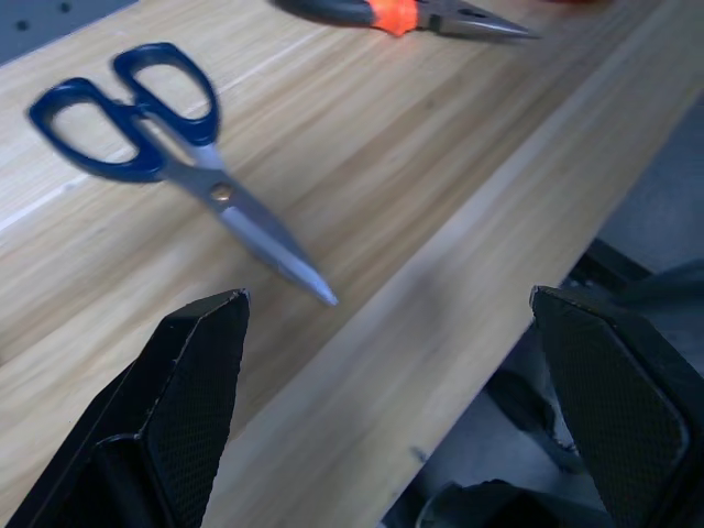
Q: Does the surface at (164, 244) or the surface at (164, 53) sit farther from the camera?
A: That would be the surface at (164, 53).
Q: how far the surface at (164, 244) from the scissors located at (166, 132)
Answer in metres.
A: I'd say 0.062 meters.
Q: Is it the scissors located at (166, 132) or the surface at (116, 349) that's farther from the camera?
A: Looks like the scissors located at (166, 132).
Q: Which is at a greater distance from the camera, the surface at (186, 190) or the surface at (371, 501)?
A: Farther: the surface at (186, 190)
Q: Need depth of the surface at (20, 224) from the camera. Answer in metres.
A: 0.189 meters, roughly.
Q: I want to know how far the surface at (61, 29) is from the camera. Answer in metres.
A: The surface at (61, 29) sits about 0.241 meters away.
